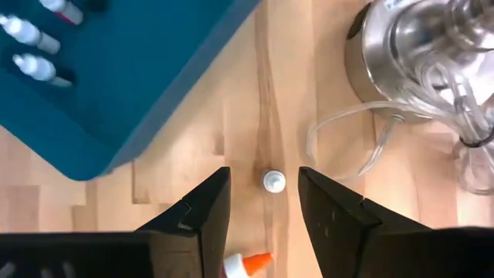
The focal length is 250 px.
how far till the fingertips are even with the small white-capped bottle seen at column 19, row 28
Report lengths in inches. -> I'd say 4.8 in.
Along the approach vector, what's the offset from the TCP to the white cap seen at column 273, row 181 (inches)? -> I'd say 2.9 in.
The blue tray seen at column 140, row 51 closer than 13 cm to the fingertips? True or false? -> false
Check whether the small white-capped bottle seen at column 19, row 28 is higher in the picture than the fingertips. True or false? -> True.
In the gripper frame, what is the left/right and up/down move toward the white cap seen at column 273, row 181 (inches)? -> The in-plane displacement from the gripper axis to the white cap seen at column 273, row 181 amounts to 0.4 in to the right and 1.7 in down.
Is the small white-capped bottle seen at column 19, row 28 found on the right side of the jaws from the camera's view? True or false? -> false
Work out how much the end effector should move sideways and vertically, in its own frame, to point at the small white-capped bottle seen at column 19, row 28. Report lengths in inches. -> Move the gripper 7.6 in to the left and 2.7 in up.
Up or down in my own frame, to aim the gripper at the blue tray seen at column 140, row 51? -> In the gripper's own frame, pointing straight at the blue tray seen at column 140, row 51 requires the gripper to move up.
